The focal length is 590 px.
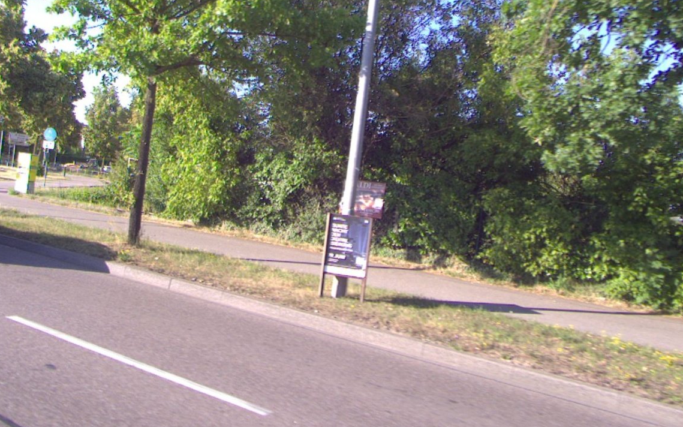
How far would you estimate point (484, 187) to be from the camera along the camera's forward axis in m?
13.8

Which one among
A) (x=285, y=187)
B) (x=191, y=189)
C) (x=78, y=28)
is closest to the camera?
(x=78, y=28)

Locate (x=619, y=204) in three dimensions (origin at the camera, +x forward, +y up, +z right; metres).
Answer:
(11.99, 0.18, 5.45)

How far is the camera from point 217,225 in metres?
16.6

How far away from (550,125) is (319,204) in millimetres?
7221

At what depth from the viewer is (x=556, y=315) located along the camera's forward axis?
9.98 metres

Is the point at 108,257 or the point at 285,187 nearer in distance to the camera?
the point at 108,257

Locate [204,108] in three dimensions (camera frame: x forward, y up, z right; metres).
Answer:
(16.40, 2.83, -3.85)

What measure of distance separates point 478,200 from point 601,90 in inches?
179

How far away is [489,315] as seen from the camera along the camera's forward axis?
9099 mm

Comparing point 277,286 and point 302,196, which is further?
point 302,196

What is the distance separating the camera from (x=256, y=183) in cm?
1598

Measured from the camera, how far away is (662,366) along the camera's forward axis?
748 centimetres

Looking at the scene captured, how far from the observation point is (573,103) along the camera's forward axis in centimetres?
863

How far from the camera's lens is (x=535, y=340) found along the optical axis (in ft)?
26.0

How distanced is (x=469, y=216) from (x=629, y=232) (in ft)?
10.4

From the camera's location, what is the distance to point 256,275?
10.1 metres

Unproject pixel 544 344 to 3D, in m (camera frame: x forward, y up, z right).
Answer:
(7.78, -1.61, 2.59)

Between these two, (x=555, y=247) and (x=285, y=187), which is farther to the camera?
(x=285, y=187)

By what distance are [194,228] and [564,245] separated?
973 cm

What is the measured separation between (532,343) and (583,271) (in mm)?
4987

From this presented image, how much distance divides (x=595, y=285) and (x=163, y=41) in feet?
30.7

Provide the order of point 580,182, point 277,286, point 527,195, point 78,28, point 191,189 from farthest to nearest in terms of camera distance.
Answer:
point 191,189 > point 580,182 > point 527,195 > point 78,28 > point 277,286
